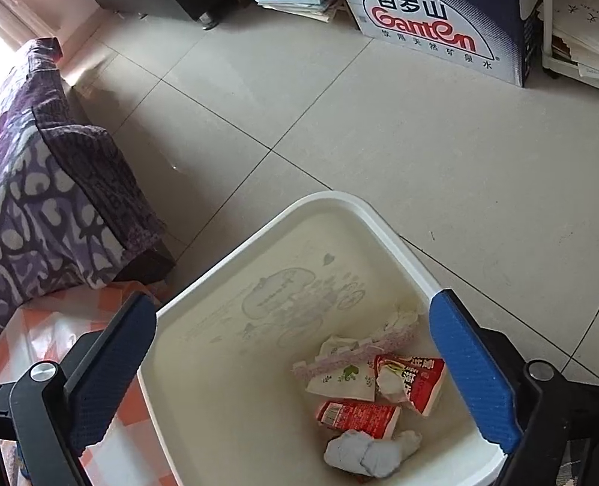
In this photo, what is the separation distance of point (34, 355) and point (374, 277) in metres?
0.423

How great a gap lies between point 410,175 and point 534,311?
0.873ft

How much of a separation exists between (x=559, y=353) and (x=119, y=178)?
63.5 cm

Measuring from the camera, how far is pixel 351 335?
44.9 cm

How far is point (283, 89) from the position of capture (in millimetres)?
719

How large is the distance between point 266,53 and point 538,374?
34.90 inches

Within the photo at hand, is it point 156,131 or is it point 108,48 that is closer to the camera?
point 156,131

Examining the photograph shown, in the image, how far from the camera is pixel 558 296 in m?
0.374

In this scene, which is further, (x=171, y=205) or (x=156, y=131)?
(x=156, y=131)

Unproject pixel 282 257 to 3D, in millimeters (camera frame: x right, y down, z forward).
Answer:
(-13, 12, 289)

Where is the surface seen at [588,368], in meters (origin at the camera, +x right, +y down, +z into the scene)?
(0.343, 0.165, 0.325)

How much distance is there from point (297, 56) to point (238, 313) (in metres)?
0.640

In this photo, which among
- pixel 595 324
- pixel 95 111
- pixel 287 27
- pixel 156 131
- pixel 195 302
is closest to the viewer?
pixel 195 302

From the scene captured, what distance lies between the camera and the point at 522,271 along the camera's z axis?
0.407 metres

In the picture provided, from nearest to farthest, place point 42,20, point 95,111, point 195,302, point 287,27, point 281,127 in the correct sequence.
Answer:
1. point 195,302
2. point 281,127
3. point 287,27
4. point 95,111
5. point 42,20

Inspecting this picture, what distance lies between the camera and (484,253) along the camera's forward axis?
439 mm

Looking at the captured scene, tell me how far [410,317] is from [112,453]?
0.351 m

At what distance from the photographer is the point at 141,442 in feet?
0.852

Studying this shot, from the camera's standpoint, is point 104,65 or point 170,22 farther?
point 104,65

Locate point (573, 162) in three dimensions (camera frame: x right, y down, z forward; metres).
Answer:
(0.389, -0.100, 0.409)

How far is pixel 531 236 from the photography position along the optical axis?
41.4 cm

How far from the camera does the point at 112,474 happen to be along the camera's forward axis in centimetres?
24.4

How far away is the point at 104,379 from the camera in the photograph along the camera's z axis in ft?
0.258
